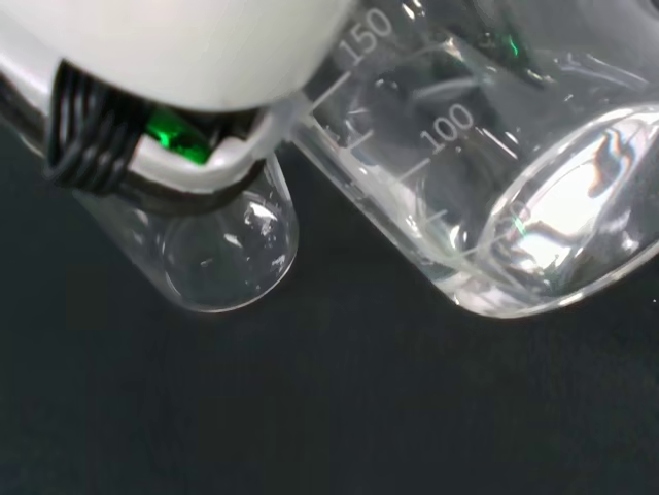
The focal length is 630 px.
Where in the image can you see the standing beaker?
(210, 264)

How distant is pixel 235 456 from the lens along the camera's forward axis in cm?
22.0

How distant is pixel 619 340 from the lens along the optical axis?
22.2cm

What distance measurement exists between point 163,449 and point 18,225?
131 mm

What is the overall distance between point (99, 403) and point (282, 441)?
0.07 metres

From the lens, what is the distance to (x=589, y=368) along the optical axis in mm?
219

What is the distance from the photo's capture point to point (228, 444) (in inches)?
8.77

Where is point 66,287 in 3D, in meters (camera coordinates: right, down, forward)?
(-0.111, 0.016, 0.266)

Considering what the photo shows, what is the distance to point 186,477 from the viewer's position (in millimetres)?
219

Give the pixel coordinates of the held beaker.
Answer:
(494, 197)

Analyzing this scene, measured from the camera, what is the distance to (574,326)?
0.744 ft

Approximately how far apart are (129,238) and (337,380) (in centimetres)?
11.3

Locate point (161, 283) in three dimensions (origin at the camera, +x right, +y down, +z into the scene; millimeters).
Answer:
(-71, 14, 260)

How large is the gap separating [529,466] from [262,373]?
0.320ft

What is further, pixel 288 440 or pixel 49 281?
pixel 49 281

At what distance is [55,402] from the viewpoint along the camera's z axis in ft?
0.79

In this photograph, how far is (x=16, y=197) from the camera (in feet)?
0.97

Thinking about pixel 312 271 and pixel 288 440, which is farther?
pixel 312 271
